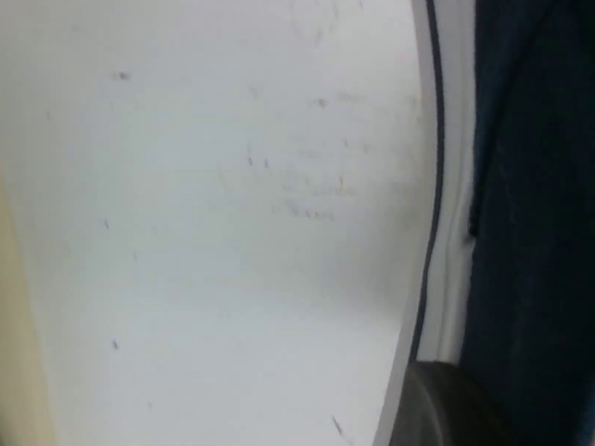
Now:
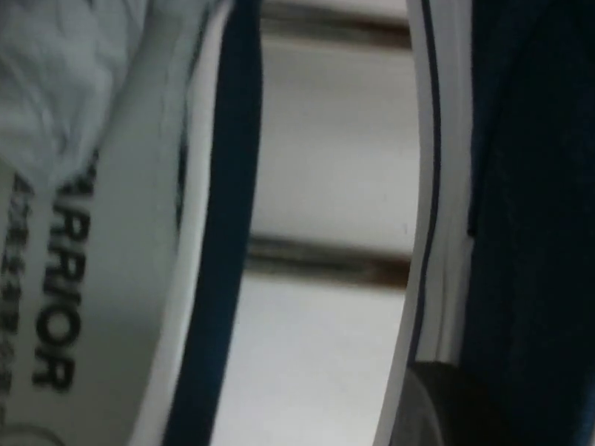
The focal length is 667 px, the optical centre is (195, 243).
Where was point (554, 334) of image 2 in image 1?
on the gripper
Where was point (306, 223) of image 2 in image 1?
out of view
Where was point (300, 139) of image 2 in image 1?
out of view
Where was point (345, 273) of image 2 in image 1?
out of view
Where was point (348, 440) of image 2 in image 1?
out of view
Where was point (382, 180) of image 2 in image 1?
out of view
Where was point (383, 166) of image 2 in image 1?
out of view
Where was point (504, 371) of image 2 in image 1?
on the gripper
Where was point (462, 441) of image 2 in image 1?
on the gripper
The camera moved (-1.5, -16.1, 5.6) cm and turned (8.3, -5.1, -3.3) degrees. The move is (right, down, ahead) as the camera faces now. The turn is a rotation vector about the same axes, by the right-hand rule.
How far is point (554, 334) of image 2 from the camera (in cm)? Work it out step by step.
In image 1: it moves with the camera, so can't triangulate
Depth by eye: about 9.1 cm
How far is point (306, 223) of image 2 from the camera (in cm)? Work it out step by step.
In image 1: out of view, so can't triangulate
Depth by eye: about 24.9 cm
